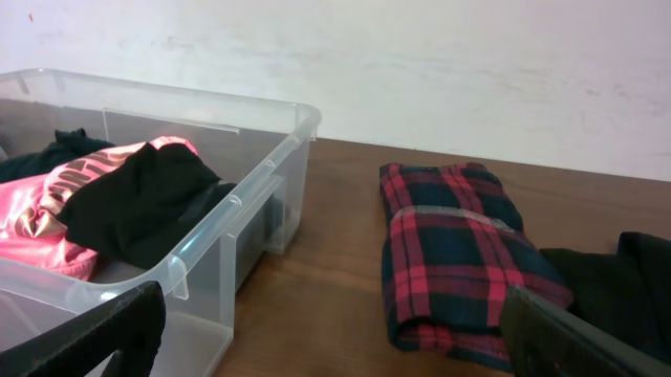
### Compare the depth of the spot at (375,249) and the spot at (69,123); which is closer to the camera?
spot at (375,249)

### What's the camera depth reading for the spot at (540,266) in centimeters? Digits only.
28.5

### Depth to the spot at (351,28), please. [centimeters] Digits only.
53.4

